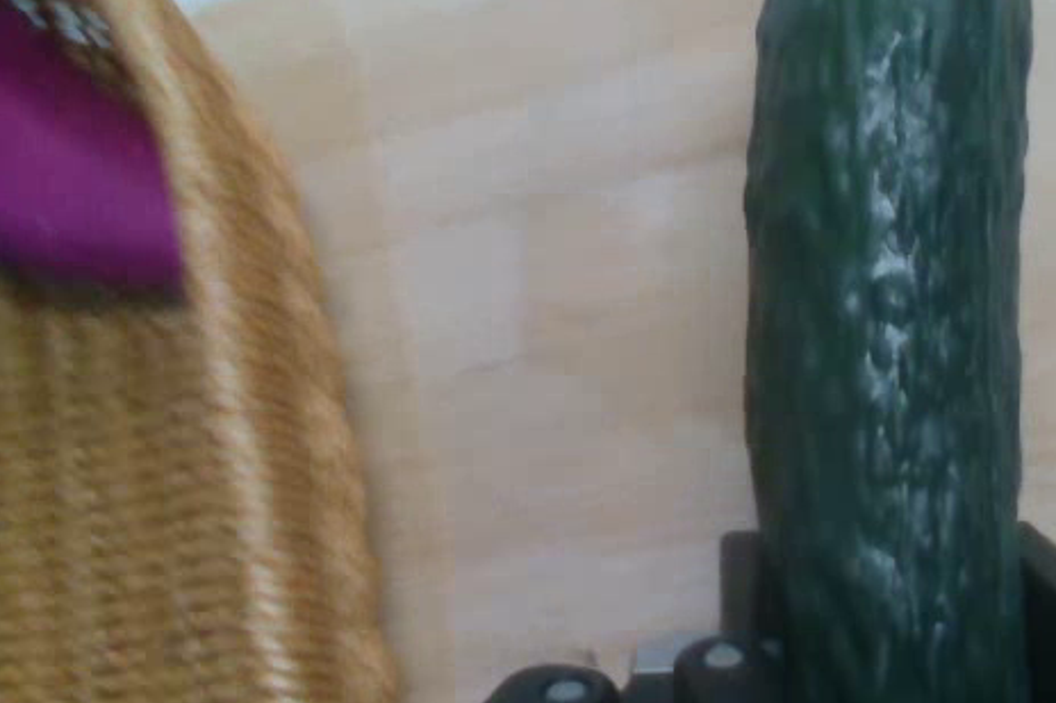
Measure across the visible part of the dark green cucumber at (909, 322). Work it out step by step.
Real size ≈ 3.2 cm
Edges: (749, 322), (1015, 323)
Size in the image = √((1015 - 749)² + (323 - 322)²) = 266 px
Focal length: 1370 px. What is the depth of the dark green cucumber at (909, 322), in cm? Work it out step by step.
Distance = focal length × real size / size in the image = 1370 × 3.2 / 266 = 16.5 cm
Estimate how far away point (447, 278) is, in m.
0.295
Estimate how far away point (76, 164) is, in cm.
28.4
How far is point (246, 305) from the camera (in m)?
0.227
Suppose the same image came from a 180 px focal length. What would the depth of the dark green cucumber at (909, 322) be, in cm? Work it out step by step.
Distance = focal length × real size / size in the image = 180 × 3.2 / 266 = 2.2 cm
